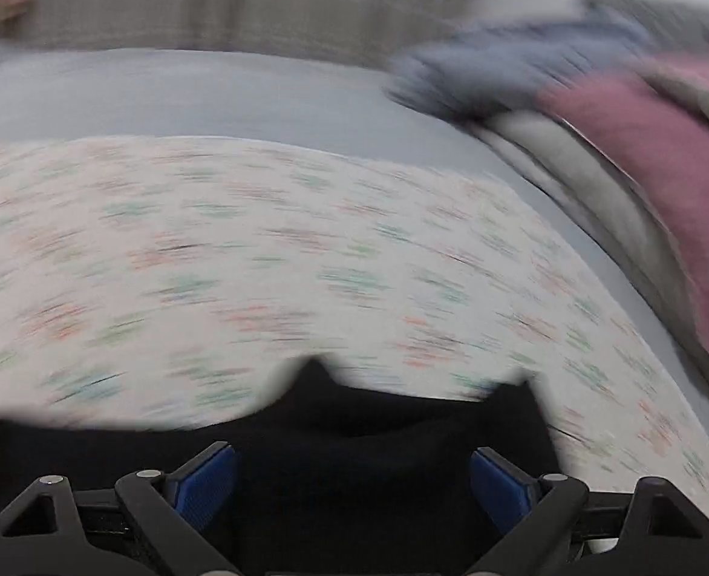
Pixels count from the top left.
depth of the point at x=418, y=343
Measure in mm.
The point at x=418, y=343 sits about 294 mm away.
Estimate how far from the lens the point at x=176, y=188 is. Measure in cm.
It's 38.9 cm away.
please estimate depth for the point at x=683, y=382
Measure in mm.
347 mm, roughly.
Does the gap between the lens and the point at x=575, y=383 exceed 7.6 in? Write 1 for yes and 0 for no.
1
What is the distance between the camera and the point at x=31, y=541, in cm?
It's 5.6 cm away.
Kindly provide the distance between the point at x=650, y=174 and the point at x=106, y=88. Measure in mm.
Somewhere around 835 mm.
